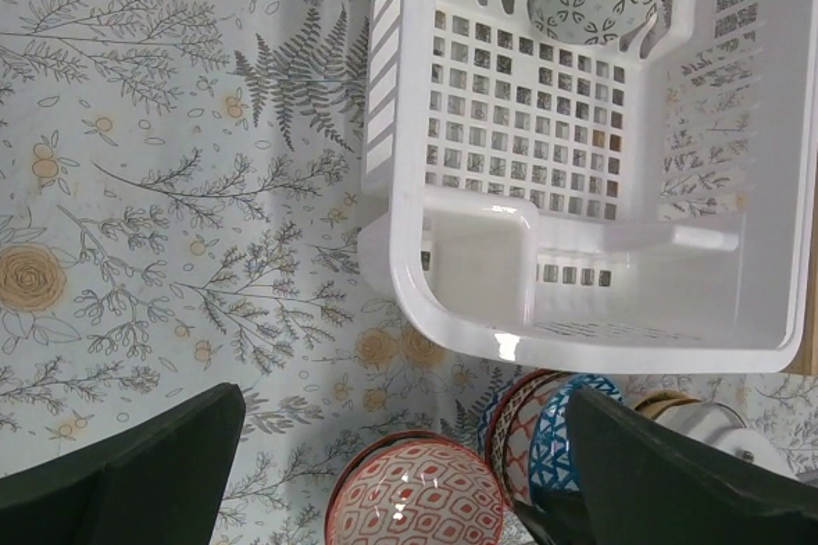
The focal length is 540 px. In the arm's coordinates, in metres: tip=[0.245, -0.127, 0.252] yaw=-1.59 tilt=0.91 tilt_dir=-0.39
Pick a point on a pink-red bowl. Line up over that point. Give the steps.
Pink-red bowl: pixel (414, 519)
Spot straight below the gripper: (258, 337)
Offset right in the picture: about 0.106 m
Offset up in the picture: about -0.134 m
Picture right, in the arm's axes = (cos(yaw), sin(yaw)) = (cos(-1.59), sin(-1.59)) = (-0.019, -1.000)
Picture up, in the arm's axes = (-sin(yaw), cos(yaw)) = (1.000, -0.019)
Move = offset right * picture right + offset up * picture up = 0.106 * (-0.019, -1.000) + (-0.134) * (1.000, -0.019) = (-0.136, -0.103) m
New position = tip + move = (0.245, -0.127) + (-0.136, -0.103) = (0.109, -0.230) m
Distance to move = sqrt((-0.136)^2 + (-0.103)^2) = 0.171 m
Lined up before the move (within 0.02 m)? 0.171 >= 0.02, so no
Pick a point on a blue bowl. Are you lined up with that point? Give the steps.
Blue bowl: pixel (553, 470)
Spot straight below the gripper: (258, 337)
Offset right in the picture: about 0.161 m
Offset up in the picture: about -0.080 m
Picture right, in the arm's axes = (cos(yaw), sin(yaw)) = (cos(-1.59), sin(-1.59)) = (-0.019, -1.000)
Picture up, in the arm's axes = (-sin(yaw), cos(yaw)) = (1.000, -0.019)
Move = offset right * picture right + offset up * picture up = 0.161 * (-0.019, -1.000) + (-0.080) * (1.000, -0.019) = (-0.083, -0.159) m
New position = tip + move = (0.245, -0.127) + (-0.083, -0.159) = (0.162, -0.286) m
Distance to move = sqrt((-0.083)^2 + (-0.159)^2) = 0.179 m
Lined up (within 0.02 m)? 0.179 >= 0.02, so no
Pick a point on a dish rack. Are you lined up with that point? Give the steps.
Dish rack: pixel (599, 212)
Spot straight below the gripper: (258, 337)
Offset right in the picture: about 0.290 m
Offset up in the picture: about 0.105 m
Picture right, in the arm's axes = (cos(yaw), sin(yaw)) = (cos(-1.59), sin(-1.59)) = (-0.019, -1.000)
Picture up, in the arm's axes = (-sin(yaw), cos(yaw)) = (1.000, -0.019)
Move = offset right * picture right + offset up * picture up = 0.290 * (-0.019, -1.000) + 0.105 * (1.000, -0.019) = (0.099, -0.292) m
New position = tip + move = (0.245, -0.127) + (0.099, -0.292) = (0.344, -0.419) m
Distance to move = sqrt(0.099^2 + (-0.292)^2) = 0.308 m
Lined up (within 0.02 m)? 0.308 >= 0.02, so no
